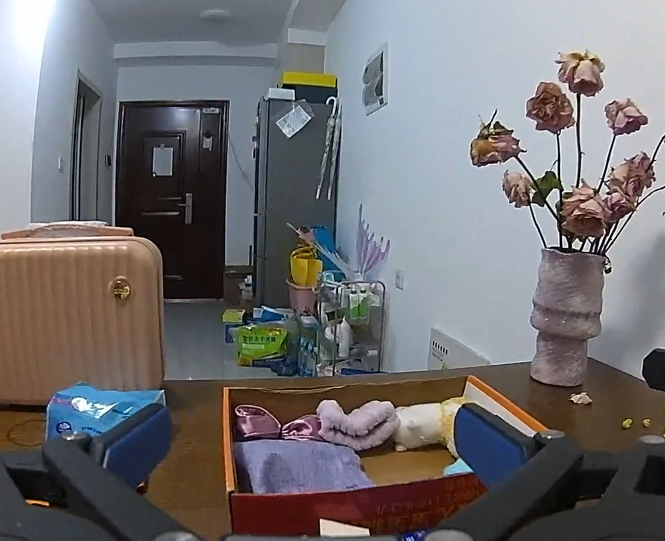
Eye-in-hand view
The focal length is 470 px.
The photo places pixel <169, 100> at a depth of 4.44 m.
The photo places pixel <239, 58> at a depth of 4.34 m.
The photo places pixel <250, 231> at a depth of 4.81 m.
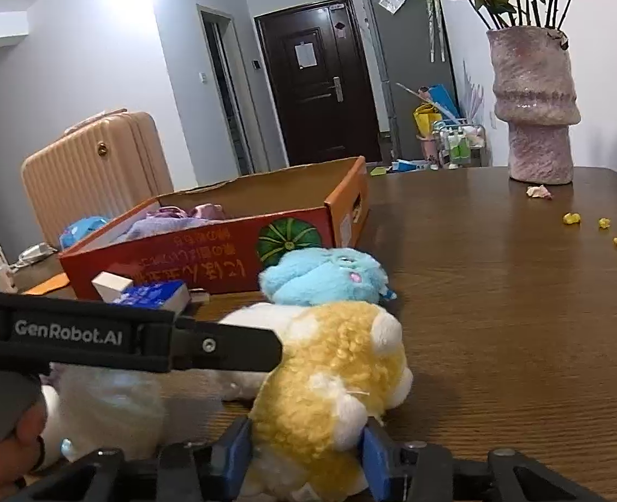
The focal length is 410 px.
The photo places pixel <36, 138> at a depth of 3.08 m.
The photo places pixel <316, 8> at a depth of 4.22 m.
The photo places pixel <408, 116> at a depth of 2.94 m.
